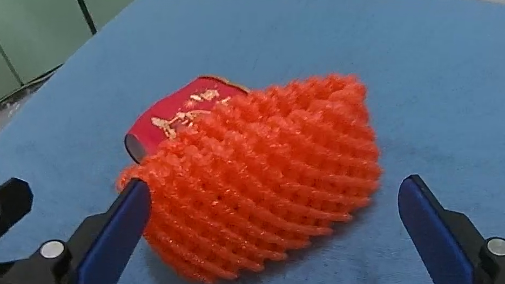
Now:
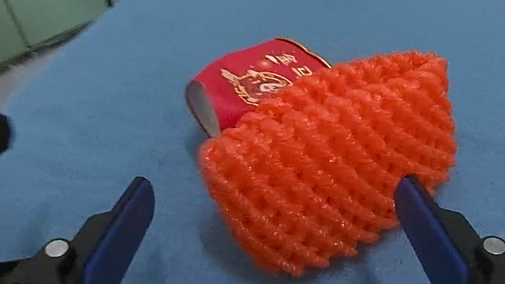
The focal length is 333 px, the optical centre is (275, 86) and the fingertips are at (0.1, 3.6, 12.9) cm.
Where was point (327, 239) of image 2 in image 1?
[229, 257]
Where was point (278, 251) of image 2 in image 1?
[188, 264]
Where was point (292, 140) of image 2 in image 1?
[187, 174]
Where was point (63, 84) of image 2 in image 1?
[38, 121]
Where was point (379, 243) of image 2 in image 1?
[289, 260]
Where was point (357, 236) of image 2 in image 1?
[261, 254]
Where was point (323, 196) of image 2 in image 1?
[222, 222]
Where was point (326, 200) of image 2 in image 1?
[225, 225]
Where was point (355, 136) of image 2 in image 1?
[250, 170]
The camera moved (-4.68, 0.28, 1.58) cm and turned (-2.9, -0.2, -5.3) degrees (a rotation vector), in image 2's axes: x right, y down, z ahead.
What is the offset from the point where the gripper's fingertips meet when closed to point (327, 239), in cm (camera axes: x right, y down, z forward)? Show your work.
Match in image 1: (229, 257)
Lens distortion: too large to triangulate
Depth ≈ 11.7 cm
Right of the camera ≈ 2.0 cm
Down from the camera ≈ 5.9 cm
Offset = (right, down, depth) − fingertips = (2.0, 5.9, 11.7) − (0.1, 3.6, 12.9) = (1.9, 2.3, -1.2) cm
Between the fingers? no
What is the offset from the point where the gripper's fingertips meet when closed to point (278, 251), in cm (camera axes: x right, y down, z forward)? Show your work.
Match in image 1: (188, 264)
Lens distortion: too large to triangulate
Depth ≈ 11.6 cm
Right of the camera ≈ 0.1 cm
Down from the camera ≈ 6.3 cm
Offset = (right, down, depth) − fingertips = (0.1, 6.3, 11.6) − (0.1, 3.6, 12.9) = (0.0, 2.7, -1.3) cm
Between the fingers? no
